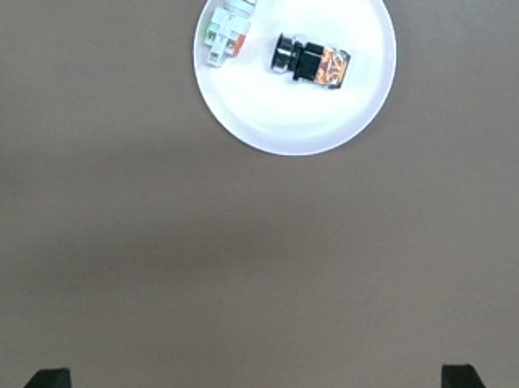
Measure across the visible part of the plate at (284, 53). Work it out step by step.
Actual size ≈ 18.4 cm
Edges: (193, 53), (395, 53)
Apparent size = 395 - 193 = 202 px
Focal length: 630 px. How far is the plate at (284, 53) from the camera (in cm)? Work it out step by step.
Distance = focal length * actual size / apparent size = 630 * 18.4 / 202 = 57.4 cm
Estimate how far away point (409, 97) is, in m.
0.59
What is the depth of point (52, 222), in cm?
61.5
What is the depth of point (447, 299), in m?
0.61
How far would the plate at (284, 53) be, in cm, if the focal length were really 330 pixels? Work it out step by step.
Distance = focal length * actual size / apparent size = 330 * 18.4 / 202 = 30.1 cm
